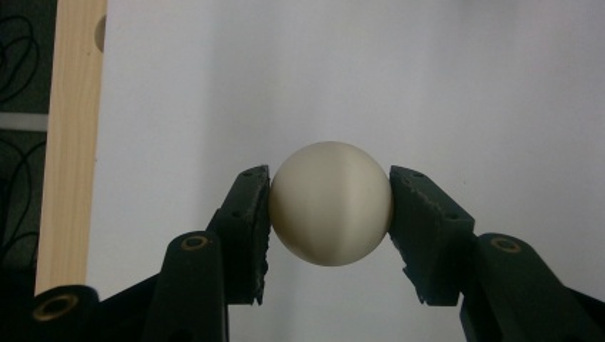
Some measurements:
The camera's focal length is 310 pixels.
<question>the depth at the small cream ball at (330, 213)?</question>
<answer>approx. 7.9 centimetres</answer>
<question>Depth of the surface at (347, 141) from the viewer?</question>
<answer>approx. 28.1 centimetres</answer>
<question>More than 11 centimetres between the camera and the surface at (326, 237)? Reply YES or NO.</question>
<answer>NO</answer>
